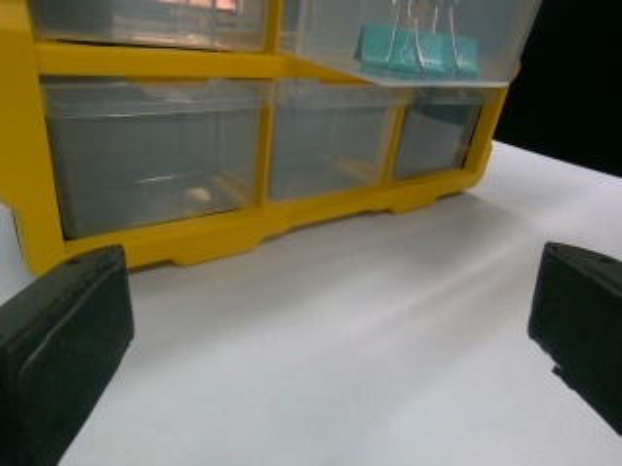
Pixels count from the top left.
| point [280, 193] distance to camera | 289 mm. |
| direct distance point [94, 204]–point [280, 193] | 119 mm. |
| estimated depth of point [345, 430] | 166 mm. |
